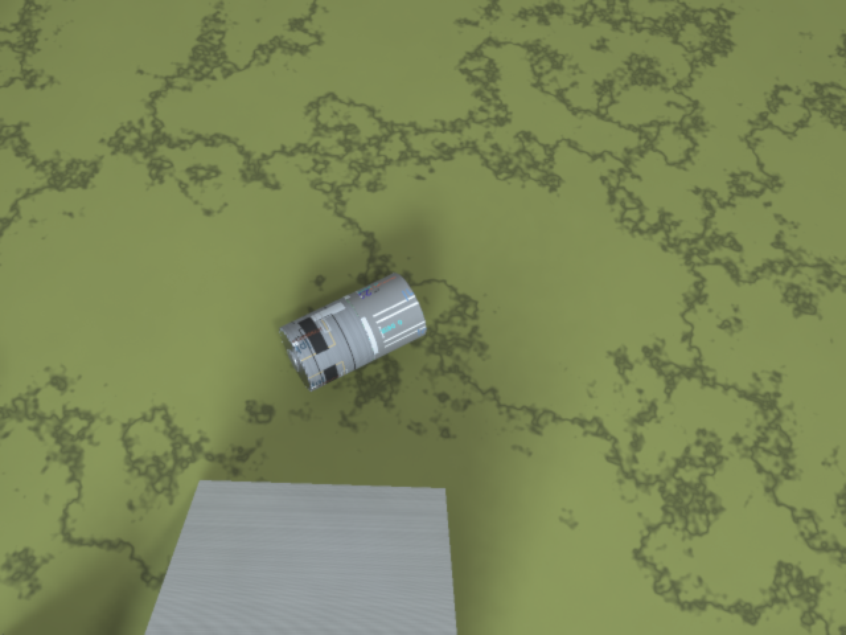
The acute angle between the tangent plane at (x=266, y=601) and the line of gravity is 48 deg.
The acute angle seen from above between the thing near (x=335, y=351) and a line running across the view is 30 deg.
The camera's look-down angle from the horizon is 64 deg.
